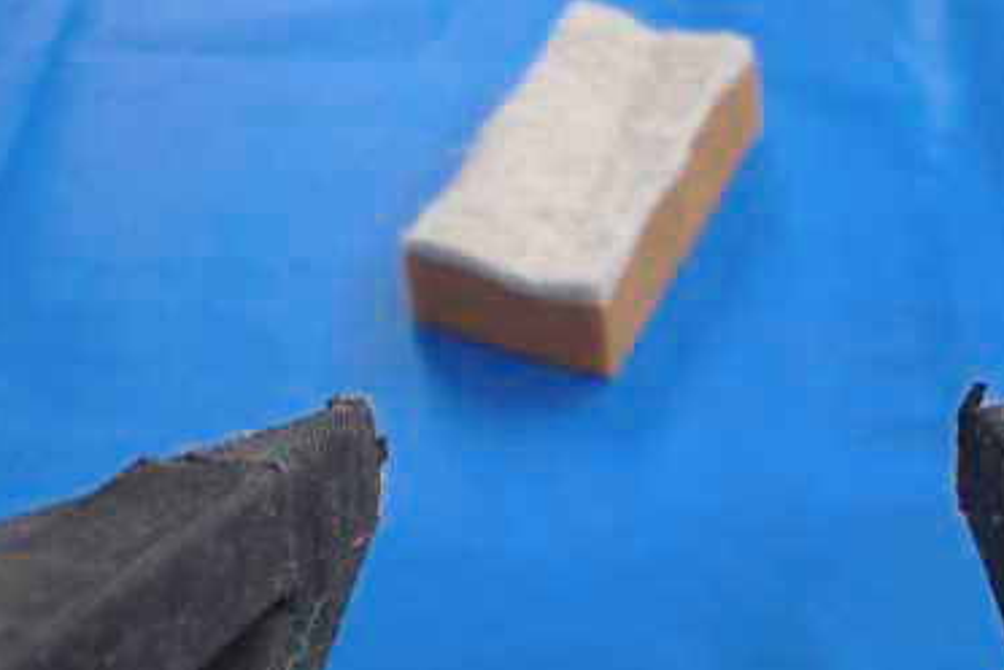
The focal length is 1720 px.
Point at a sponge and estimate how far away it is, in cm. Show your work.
Pixel: (578, 203)
Opposite edges: (487, 122), (691, 244)
Apparent size = √((691 − 487)² + (244 − 122)²) = 238 px
Real size ≈ 6.2 cm
Depth = focal length × real size / apparent size = 1720 × 6.2 / 238 = 44.8 cm
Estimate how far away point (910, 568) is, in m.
0.38
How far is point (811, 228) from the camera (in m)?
0.46
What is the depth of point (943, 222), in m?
0.46
